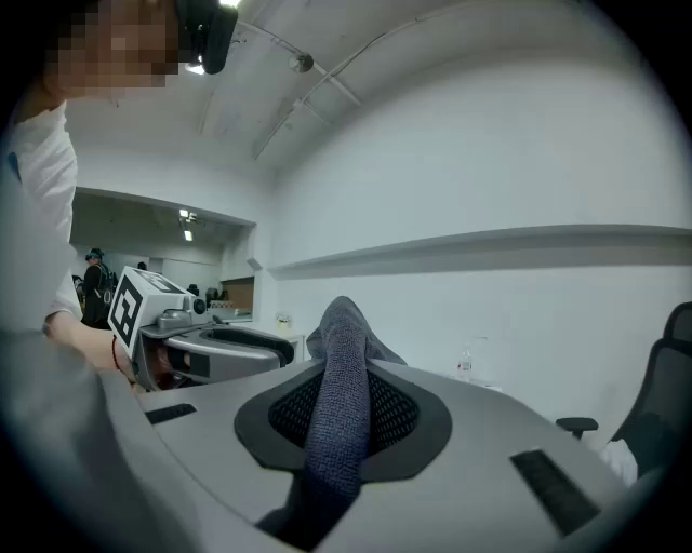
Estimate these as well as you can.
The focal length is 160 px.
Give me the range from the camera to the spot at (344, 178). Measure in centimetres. 127.2 centimetres
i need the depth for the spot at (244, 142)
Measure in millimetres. 1685 millimetres
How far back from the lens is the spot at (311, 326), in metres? 1.604 metres
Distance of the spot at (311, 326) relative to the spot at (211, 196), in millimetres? 2058 millimetres
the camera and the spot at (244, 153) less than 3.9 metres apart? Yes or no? Yes
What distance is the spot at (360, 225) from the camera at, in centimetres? 110.3 centimetres
